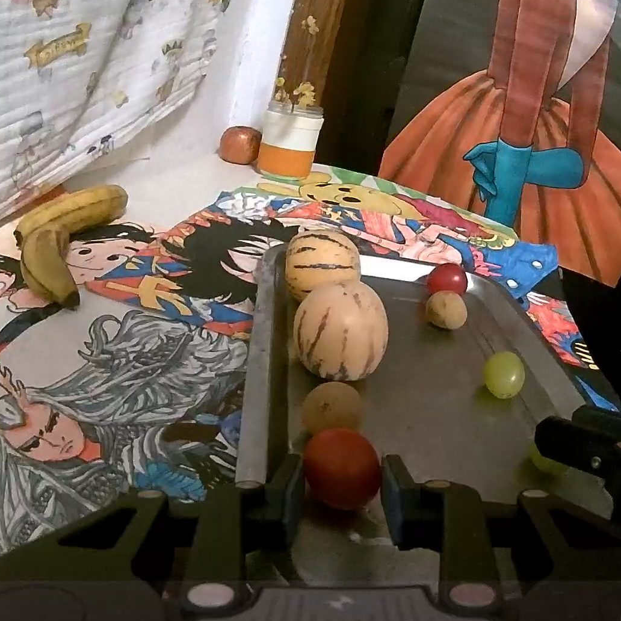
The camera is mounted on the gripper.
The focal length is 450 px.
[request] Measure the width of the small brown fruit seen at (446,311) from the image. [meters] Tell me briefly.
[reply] Just about 0.029m.
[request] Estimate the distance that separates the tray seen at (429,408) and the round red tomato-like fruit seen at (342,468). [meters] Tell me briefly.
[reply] roughly 0.100m
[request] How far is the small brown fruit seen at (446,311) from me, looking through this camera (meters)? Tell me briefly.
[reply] Estimated at 0.300m.
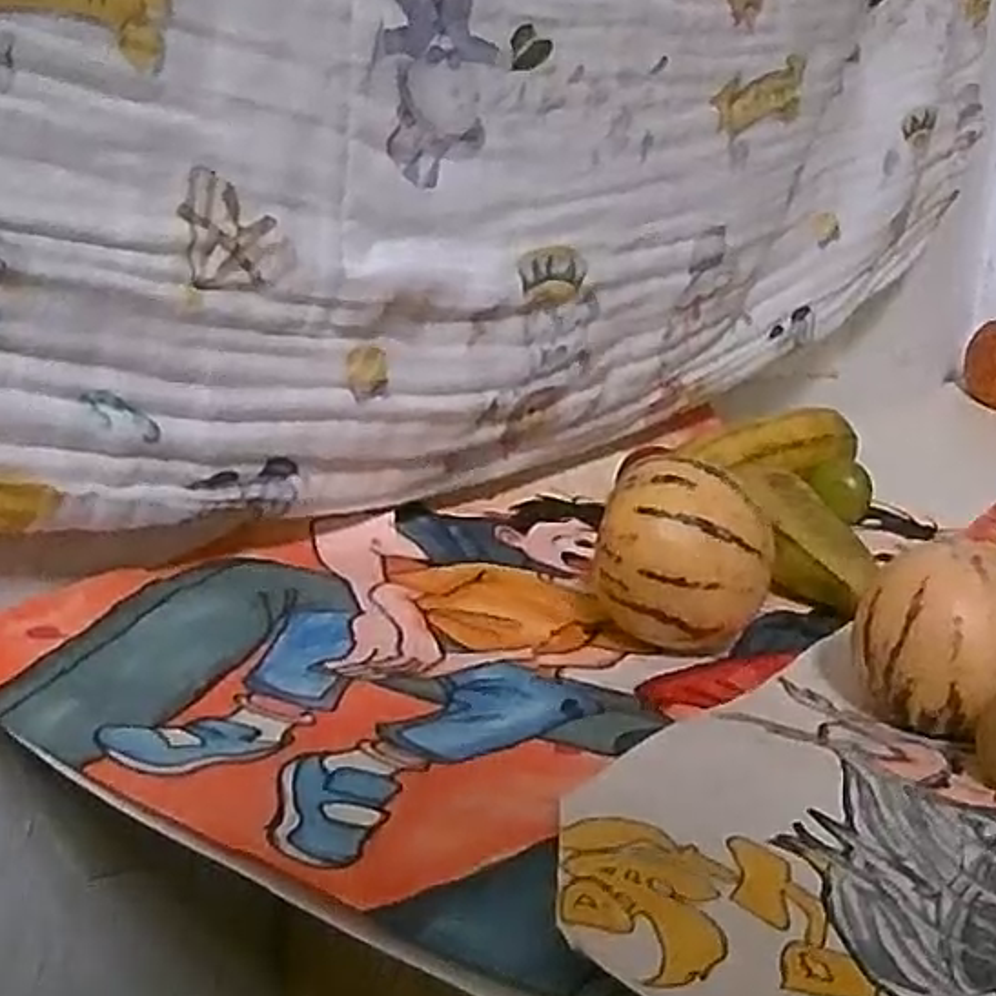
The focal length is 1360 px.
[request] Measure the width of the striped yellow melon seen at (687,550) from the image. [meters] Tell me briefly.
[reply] Just about 0.048m.
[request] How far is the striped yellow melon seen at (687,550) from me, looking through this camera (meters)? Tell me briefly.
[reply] Estimated at 0.350m.
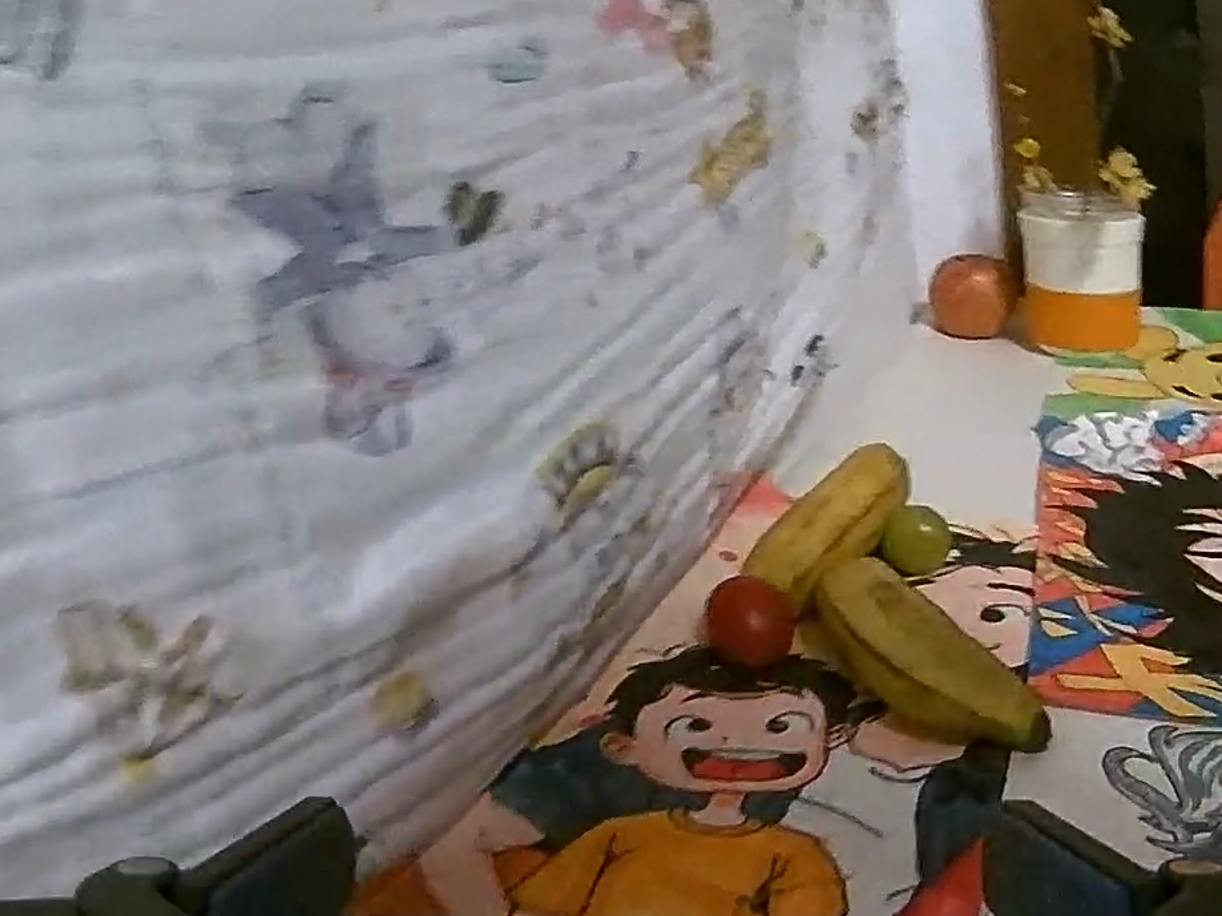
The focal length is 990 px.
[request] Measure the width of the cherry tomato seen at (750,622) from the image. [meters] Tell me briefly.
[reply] Just about 0.029m.
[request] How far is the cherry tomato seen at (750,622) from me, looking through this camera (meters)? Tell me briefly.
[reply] Estimated at 0.314m.
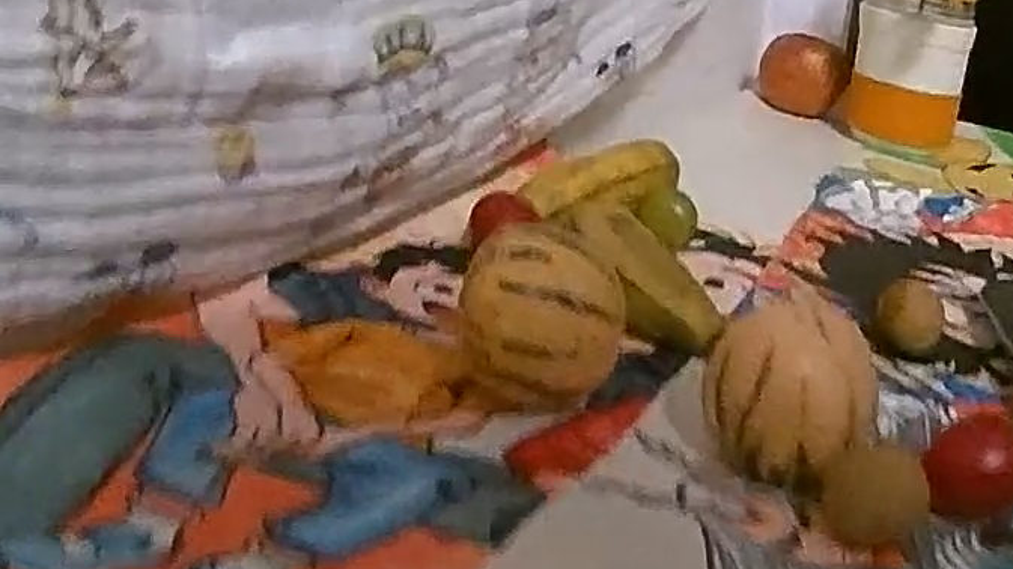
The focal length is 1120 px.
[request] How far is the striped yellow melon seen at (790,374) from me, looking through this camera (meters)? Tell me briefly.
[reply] Estimated at 0.288m.
